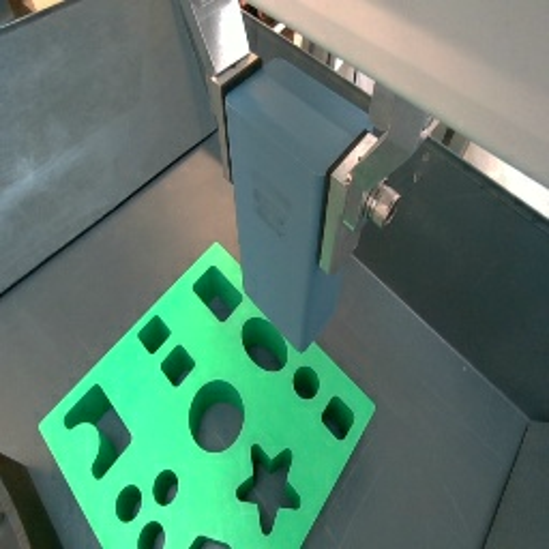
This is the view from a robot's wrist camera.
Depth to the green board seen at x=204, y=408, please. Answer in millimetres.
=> 358 millimetres
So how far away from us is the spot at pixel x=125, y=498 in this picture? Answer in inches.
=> 11.7 inches
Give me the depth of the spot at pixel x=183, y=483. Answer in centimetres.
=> 29.1 centimetres
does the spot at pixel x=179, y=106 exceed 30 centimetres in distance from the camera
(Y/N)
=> Y
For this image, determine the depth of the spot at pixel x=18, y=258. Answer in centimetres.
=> 42.8 centimetres
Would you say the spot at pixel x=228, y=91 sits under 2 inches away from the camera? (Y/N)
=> N
